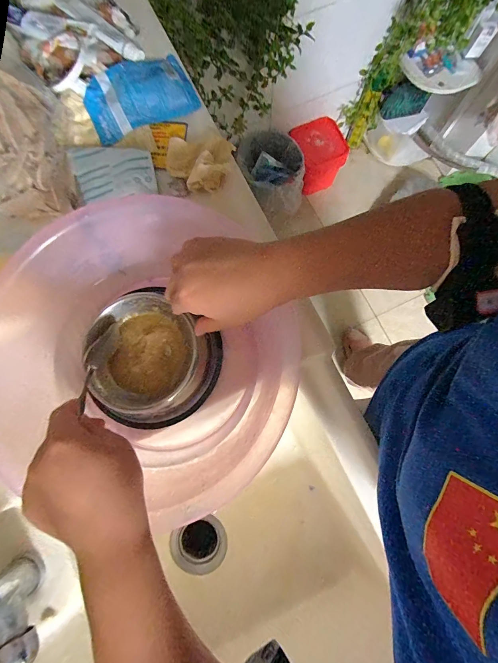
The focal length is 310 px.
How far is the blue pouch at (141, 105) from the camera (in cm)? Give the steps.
Edge pixels: (88, 115), (188, 78)
Physical span ≈ 15.2 cm
Span in the image = √((188 - 88)² + (115 - 78)²) = 107 px
Depth = focal length × physical span / span in the image = 310 × 15.2 / 107 = 44.0 cm
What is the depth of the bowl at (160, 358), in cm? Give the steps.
Edge pixels: (83, 358), (222, 358)
Physical span ≈ 16.2 cm
Span in the image = 222 - 83 = 139 px
Depth = focal length × physical span / span in the image = 310 × 16.2 / 139 = 36.1 cm
